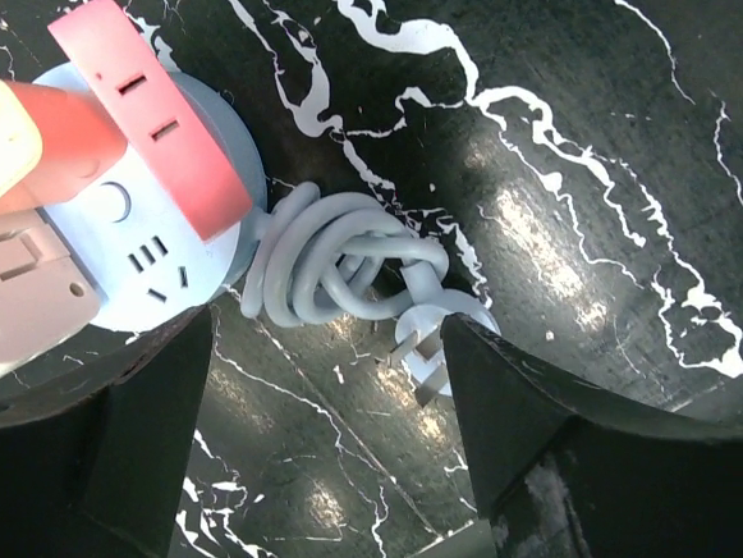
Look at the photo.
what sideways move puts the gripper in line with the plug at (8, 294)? 10.4 cm to the left.
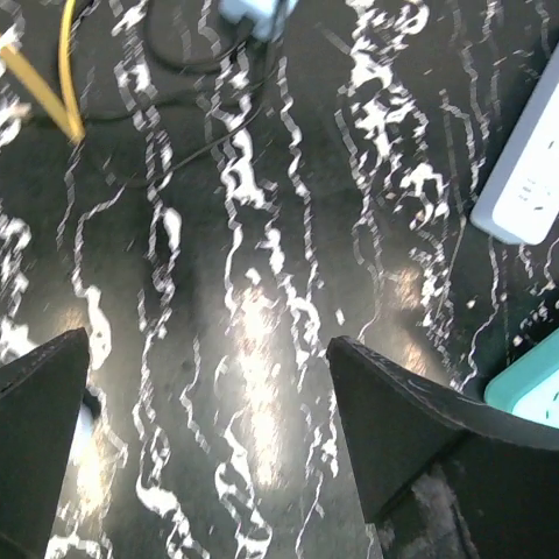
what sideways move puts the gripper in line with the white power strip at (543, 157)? 22.3 cm to the right.
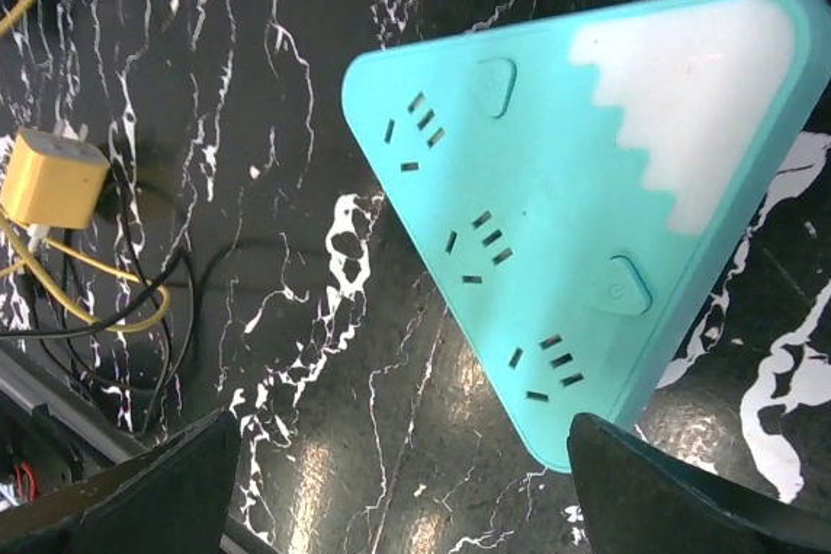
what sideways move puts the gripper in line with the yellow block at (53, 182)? 18.6 cm to the left.
